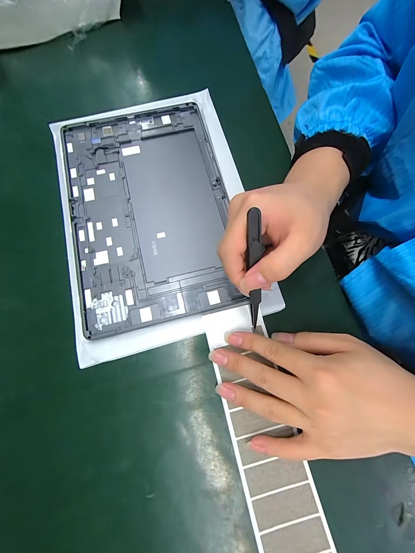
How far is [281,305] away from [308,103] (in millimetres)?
220

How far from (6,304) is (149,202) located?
178 mm

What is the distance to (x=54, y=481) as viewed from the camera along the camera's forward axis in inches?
7.76

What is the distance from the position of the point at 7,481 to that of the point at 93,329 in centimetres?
13.7

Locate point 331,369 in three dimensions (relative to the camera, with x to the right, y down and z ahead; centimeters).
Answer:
(9.2, 6.9, 17.6)

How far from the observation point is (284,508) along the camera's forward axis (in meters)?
0.190

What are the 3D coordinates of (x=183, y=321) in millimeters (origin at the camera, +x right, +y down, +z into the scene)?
(-23, 43, 228)

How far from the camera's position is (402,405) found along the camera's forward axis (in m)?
0.174

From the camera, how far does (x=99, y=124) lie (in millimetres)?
292

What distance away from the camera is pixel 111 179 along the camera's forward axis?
0.272 metres

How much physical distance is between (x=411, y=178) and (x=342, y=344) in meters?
0.152

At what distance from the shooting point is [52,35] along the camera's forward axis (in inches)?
13.31

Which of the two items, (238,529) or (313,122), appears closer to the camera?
(238,529)

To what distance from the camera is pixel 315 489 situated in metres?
0.194

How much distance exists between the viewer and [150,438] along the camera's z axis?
20.7 cm

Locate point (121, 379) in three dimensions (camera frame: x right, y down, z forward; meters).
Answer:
(-0.078, 0.094, 0.217)

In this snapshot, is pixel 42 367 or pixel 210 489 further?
pixel 42 367

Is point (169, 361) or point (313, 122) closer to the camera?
point (169, 361)

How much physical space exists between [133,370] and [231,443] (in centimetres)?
10.7

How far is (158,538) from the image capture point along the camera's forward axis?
0.187 meters

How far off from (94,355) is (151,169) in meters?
0.208
